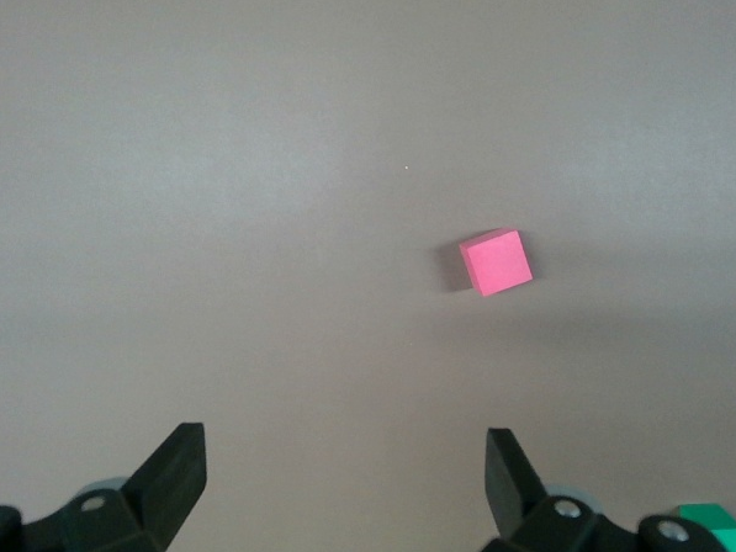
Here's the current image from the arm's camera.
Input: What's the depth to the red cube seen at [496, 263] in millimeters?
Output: 531 mm
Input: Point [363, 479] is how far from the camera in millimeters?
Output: 641 mm
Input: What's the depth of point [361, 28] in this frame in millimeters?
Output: 558 mm
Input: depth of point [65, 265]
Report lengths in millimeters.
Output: 618 mm
